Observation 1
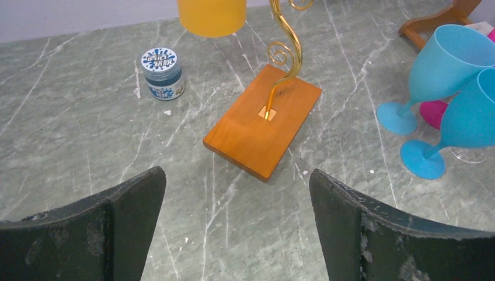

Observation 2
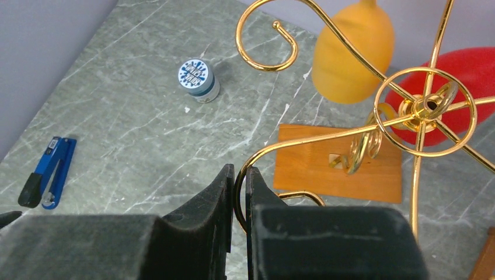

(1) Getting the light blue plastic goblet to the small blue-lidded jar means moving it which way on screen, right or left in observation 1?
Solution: left
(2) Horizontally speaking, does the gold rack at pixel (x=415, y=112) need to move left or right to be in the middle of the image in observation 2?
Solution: left
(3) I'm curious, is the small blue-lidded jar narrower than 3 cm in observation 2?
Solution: no
